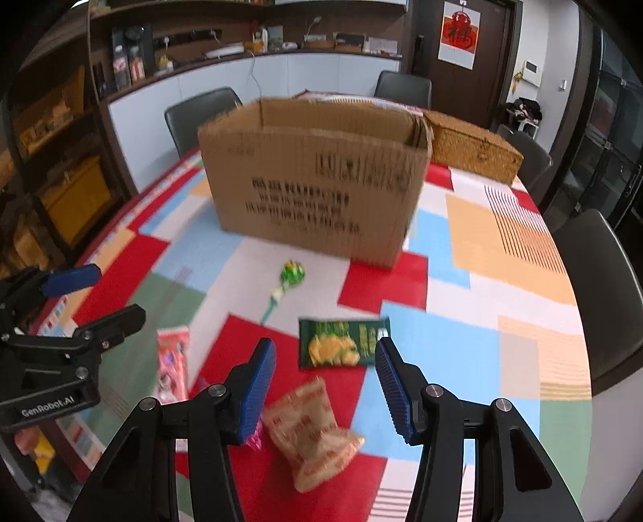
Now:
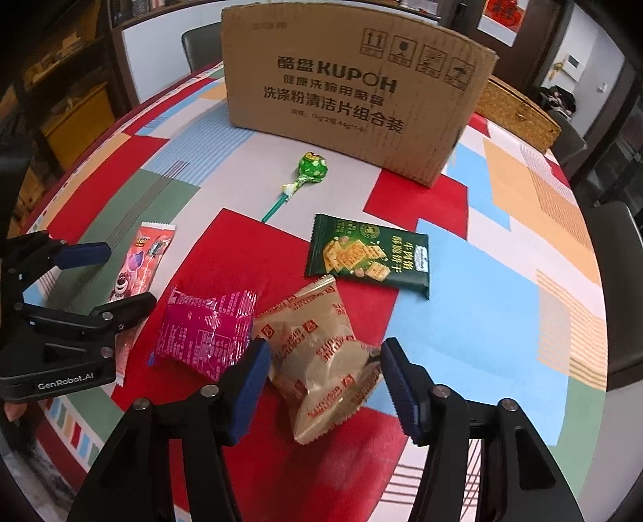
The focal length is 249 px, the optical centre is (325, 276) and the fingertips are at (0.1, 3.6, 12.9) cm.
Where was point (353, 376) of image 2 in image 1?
[335, 451]
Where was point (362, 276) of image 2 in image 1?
[339, 364]
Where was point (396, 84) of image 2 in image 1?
[348, 197]
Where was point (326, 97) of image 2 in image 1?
[296, 210]
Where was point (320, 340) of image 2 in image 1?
[312, 429]
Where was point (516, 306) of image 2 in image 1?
[476, 357]
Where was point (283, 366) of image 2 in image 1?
[287, 444]
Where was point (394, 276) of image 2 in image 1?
[364, 359]
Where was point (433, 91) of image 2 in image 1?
[379, 199]
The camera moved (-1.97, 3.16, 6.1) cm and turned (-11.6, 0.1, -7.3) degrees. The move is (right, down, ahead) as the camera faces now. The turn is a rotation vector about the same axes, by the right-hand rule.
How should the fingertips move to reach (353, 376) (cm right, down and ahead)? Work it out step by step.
In image 1: (335, 451)
Lens distortion: too large to triangulate
Depth by eye ≈ 10.9 cm
Right of the camera ≈ 1.3 cm
Down from the camera ≈ 4.6 cm
Offset = (right, down, depth) − fingertips = (1.3, 4.6, 10.9) − (0.1, 3.6, 12.9) = (1.2, 1.0, -2.0) cm
Between the fingers? yes
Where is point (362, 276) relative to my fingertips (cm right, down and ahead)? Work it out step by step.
In image 1: (339, 364)
Lens distortion: small
Without the rotation = (339, 364) rotated by (11.6, -0.1, 7.3) degrees = (330, 311)
Parallax in y = 311 − 276 = 35 px
Pixels from centre = 311 − 276 = 35 px
Depth = (focal length × move down − pixels from centre × move ahead) / parallax = (249 × 3.16 − 35 × 6.1) / 35 = (786.84 − 213.5) / 35 = 573.34 / 35 = 16.4 cm
Right of the camera = (x − centre x) × depth / focal length = (362 − 325) × 16.4 / 249 = 2.4 cm
Down from the camera = (y − centre y) × depth / focal length = (276 − 276) × 16.4 / 249 = 0.0 cm
Offset = (right, down, depth) − fingertips = (2.4, 0.0, 16.4) − (0.1, 3.6, 12.9) = (2.3, -3.6, 3.5) cm
Between the fingers? no
